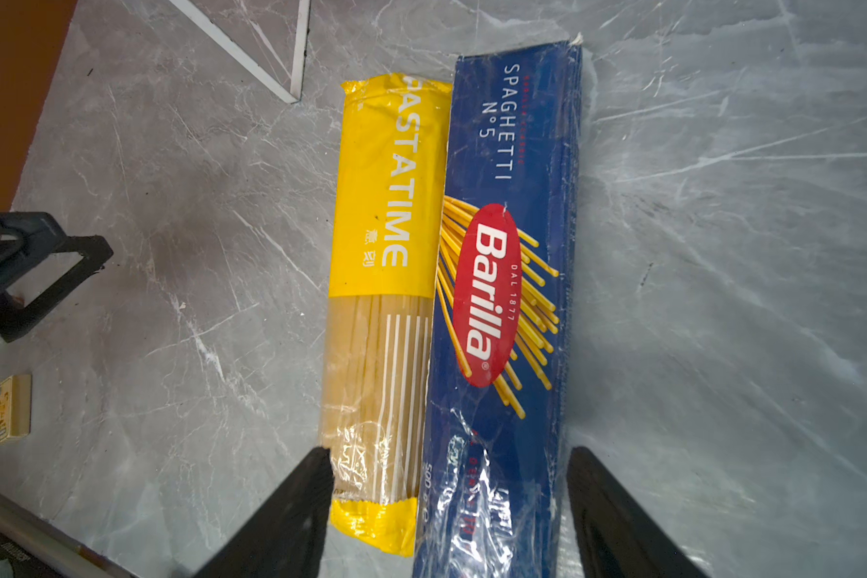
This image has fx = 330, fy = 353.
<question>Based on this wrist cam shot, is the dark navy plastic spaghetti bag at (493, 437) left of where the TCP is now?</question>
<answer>nope</answer>
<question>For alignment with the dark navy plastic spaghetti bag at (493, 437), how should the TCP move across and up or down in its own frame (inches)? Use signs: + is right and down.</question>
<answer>0.7, 1.4</answer>
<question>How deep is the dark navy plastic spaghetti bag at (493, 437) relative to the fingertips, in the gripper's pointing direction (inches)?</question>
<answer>1.4</answer>
